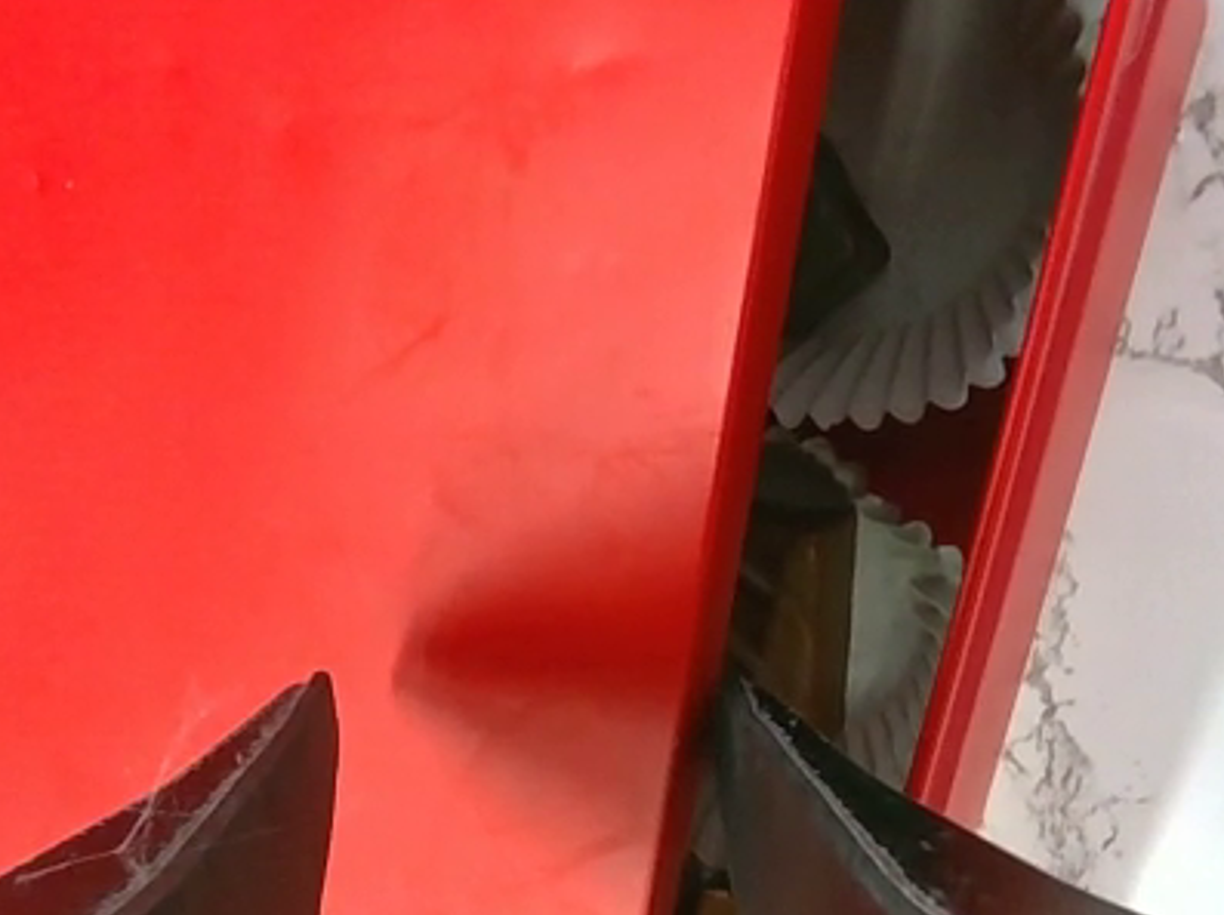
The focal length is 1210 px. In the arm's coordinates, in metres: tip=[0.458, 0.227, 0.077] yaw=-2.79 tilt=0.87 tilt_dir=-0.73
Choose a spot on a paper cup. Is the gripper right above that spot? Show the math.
Paper cup: pixel (969, 20)
Going straight down, the gripper lands at: (521, 716)
Offset right in the image ≈ 0.041 m
Offset up in the image ≈ 0.089 m
Image right, in the arm's axes = (cos(yaw), sin(yaw)) = (cos(-2.79), sin(-2.79)) = (-0.939, -0.344)
Image up, in the arm's axes = (-sin(yaw), cos(yaw)) = (0.344, -0.939)
Move = offset right * image right + offset up * image up = 0.041 * (-0.939, -0.344) + 0.089 * (0.344, -0.939) = (-0.008, -0.098) m
New position = tip + move = (0.458, 0.227) + (-0.008, -0.098) = (0.450, 0.129) m
Distance to move = sqrt((-0.008)^2 + (-0.098)^2) = 0.098 m
Lined up (within 0.02 m)? 0.098 >= 0.02, so no
